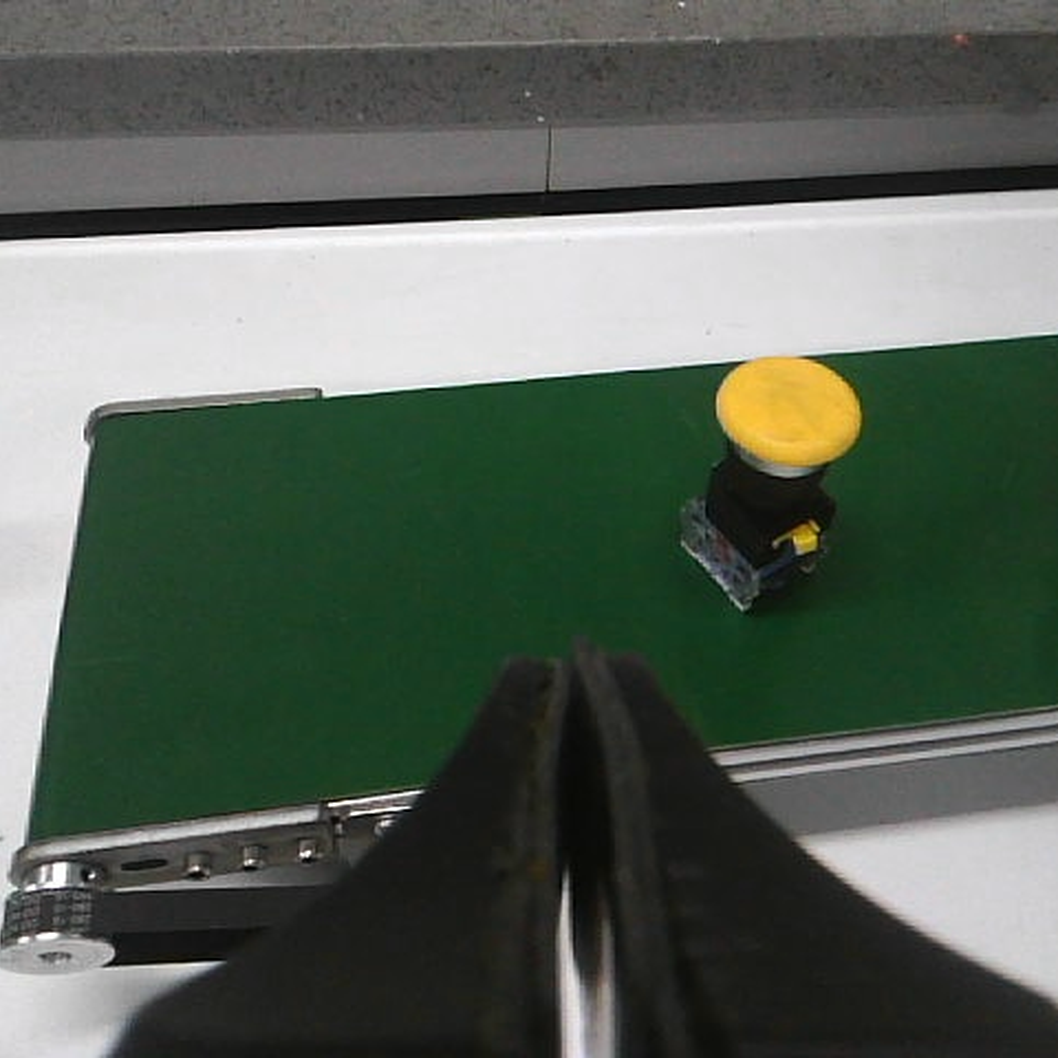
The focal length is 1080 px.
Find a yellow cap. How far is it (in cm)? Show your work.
Position in the image: (785, 408)
Endpoints: (717, 412), (860, 412)
Apparent span = 860 - 717 = 143 px
True span ≈ 3.6 cm
Distance from the camera = focal length * true span / apparent span = 1080 * 3.6 / 143 = 27.2 cm
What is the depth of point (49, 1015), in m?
0.316
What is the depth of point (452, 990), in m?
0.060
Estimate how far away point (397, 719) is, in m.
0.305
